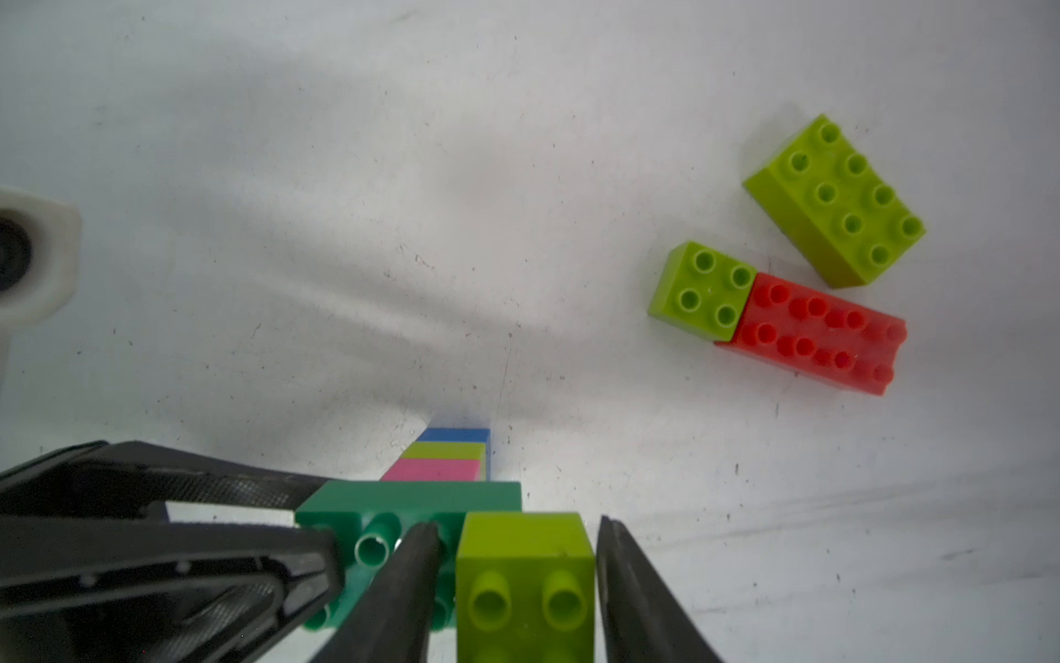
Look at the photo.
Scanning this photo from bottom to top, which of the red lego brick @ (800, 327) or the lime rectangular brick @ (837, 210) do you reach last?
Options: the lime rectangular brick | the red lego brick
the lime rectangular brick

Starting from the middle of the photo, should the arm slide left or right to touch the red lego brick @ (800, 327)?
Options: left | right
right

In pixel coordinates where y counts downward from the top row, which of the lime rectangular brick @ (837, 210) or the red lego brick @ (800, 327) has the smaller y value?
Options: the red lego brick | the lime rectangular brick
the lime rectangular brick

